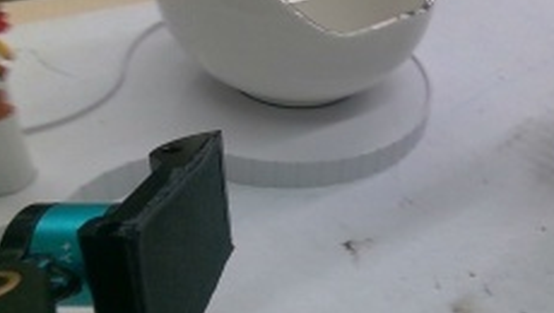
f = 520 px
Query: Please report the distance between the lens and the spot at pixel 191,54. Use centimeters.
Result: The camera is separated from the spot at pixel 191,54 by 25.7 centimeters.
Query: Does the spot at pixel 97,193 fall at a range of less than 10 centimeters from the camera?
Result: no
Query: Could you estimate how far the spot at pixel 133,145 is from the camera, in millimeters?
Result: The range from the camera to the spot at pixel 133,145 is 242 millimeters.
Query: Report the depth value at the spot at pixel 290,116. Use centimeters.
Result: In camera coordinates, the spot at pixel 290,116 has a depth of 26.8 centimeters.
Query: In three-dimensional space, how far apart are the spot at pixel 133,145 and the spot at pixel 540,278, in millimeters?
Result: A string stretched from the spot at pixel 133,145 to the spot at pixel 540,278 would measure 186 millimeters.
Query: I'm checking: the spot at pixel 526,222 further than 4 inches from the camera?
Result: yes
